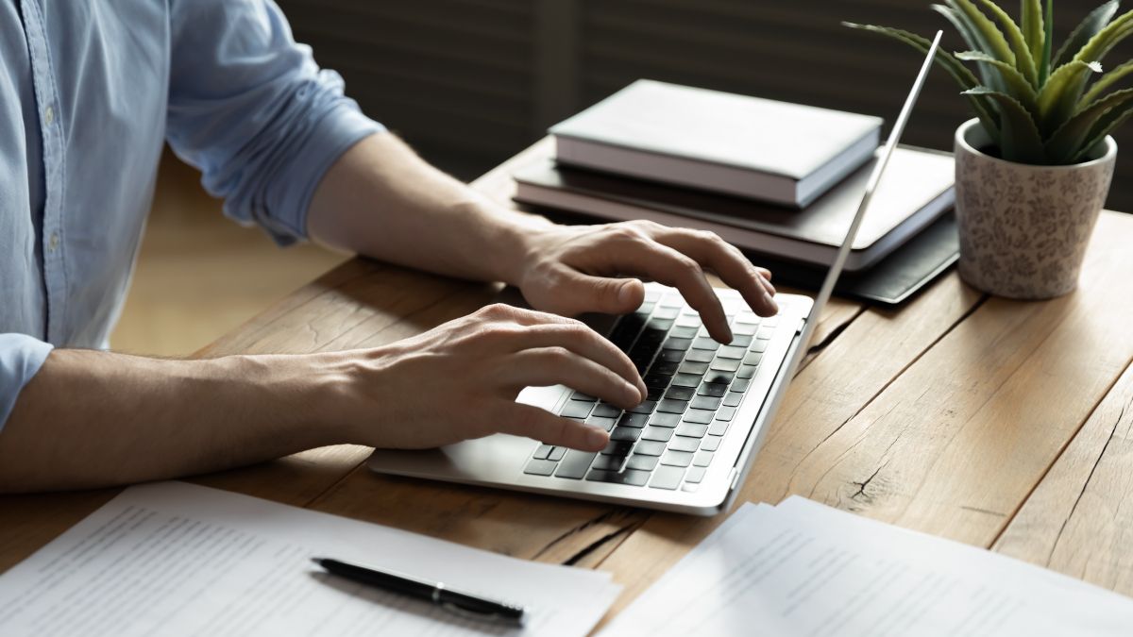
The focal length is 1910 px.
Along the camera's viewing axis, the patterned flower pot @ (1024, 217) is 1.27 metres out.
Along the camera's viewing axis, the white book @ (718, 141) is 1.41 metres out.
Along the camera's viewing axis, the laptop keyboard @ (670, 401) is 1.14 metres out.
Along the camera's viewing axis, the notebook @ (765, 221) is 1.35 metres out.
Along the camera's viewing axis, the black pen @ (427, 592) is 0.99 metres out.
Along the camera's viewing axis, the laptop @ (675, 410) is 1.13 metres out.
